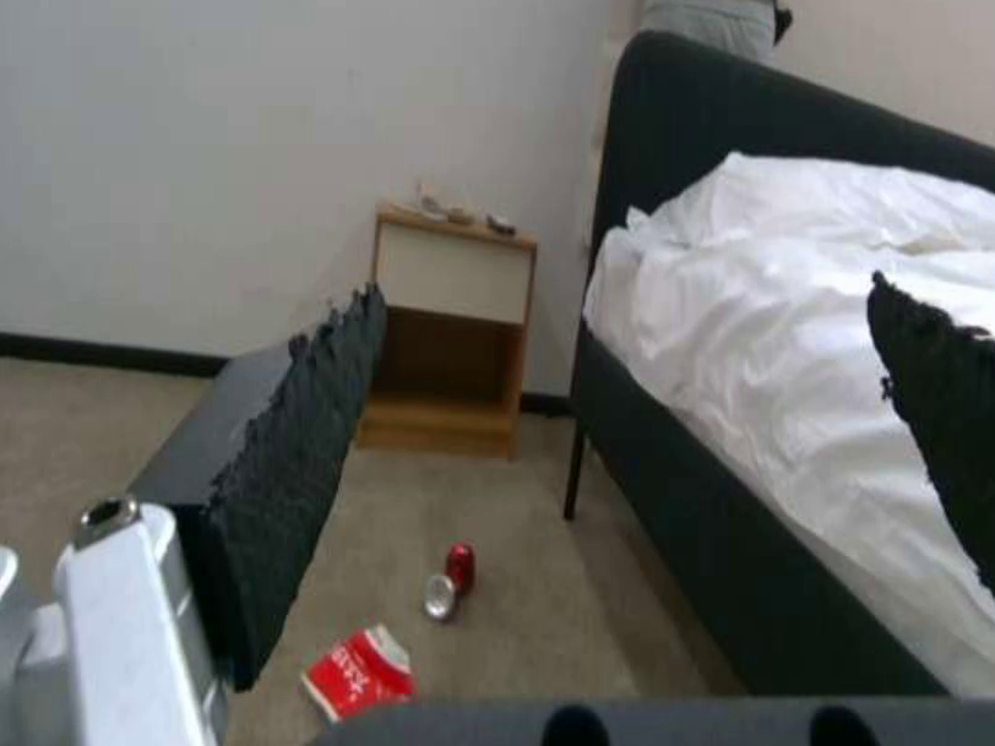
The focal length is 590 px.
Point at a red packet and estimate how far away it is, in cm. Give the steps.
Location: (362, 674)
Edges: (308, 690), (408, 657)
Size in pixels = √((408 - 308)² + (690 - 657)²) = 105 px
Actual size ≈ 13.7 cm
Distance = focal length · actual size / size in pixels = 590 · 13.7 / 105 = 77.0 cm
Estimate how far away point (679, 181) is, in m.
1.28
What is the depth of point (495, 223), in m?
1.54
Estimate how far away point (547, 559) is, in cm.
120.1
